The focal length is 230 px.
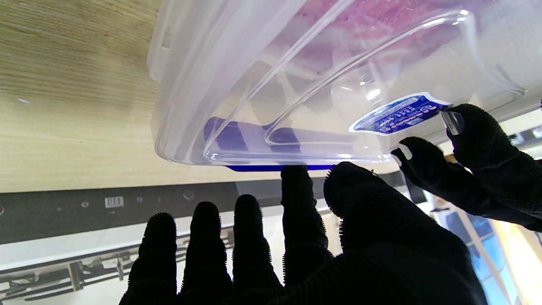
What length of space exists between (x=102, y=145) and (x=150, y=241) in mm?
168

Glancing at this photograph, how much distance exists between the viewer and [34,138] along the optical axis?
19.7cm

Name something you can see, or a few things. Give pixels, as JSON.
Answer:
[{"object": "clear lid", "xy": [321, 97]}, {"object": "blue sticker", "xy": [398, 114]}]

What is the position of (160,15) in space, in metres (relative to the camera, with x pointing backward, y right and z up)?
(-0.117, -0.052, 0.070)

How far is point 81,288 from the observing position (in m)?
0.305

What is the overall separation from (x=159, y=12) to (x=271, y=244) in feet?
1.601

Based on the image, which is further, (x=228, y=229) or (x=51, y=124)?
(x=228, y=229)

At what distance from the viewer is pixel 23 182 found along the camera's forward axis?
0.919ft

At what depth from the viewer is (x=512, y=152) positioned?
4.73 inches

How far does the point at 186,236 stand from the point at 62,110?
29.3 centimetres

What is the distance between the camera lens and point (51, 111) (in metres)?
0.168

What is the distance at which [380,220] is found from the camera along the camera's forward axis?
0.067 m

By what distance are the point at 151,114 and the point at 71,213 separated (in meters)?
0.258

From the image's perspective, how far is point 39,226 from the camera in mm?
308

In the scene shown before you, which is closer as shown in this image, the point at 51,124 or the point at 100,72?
the point at 100,72

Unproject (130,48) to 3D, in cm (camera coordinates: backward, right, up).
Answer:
(-13.2, -7.6, 6.0)

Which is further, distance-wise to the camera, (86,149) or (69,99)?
(86,149)

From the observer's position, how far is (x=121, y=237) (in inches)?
13.90
